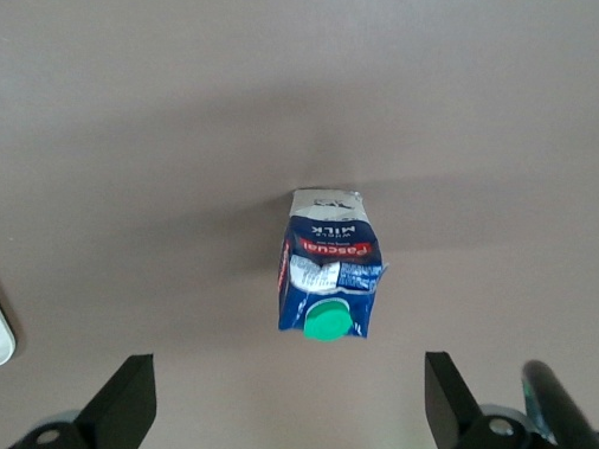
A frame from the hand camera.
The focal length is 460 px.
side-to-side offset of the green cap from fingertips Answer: 1.9 centimeters right
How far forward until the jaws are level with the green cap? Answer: 15.2 centimeters
